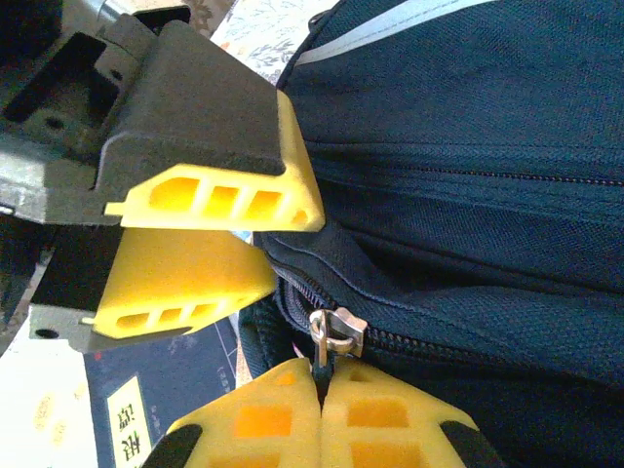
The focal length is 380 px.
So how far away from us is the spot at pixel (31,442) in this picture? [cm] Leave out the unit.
34.4

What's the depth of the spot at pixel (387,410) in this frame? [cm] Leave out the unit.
7.0

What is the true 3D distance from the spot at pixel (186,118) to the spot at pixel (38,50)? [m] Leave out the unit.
0.031

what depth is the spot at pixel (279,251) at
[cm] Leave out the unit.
11.4

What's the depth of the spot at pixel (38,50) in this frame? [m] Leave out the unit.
0.073

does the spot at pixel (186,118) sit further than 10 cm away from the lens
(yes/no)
No.

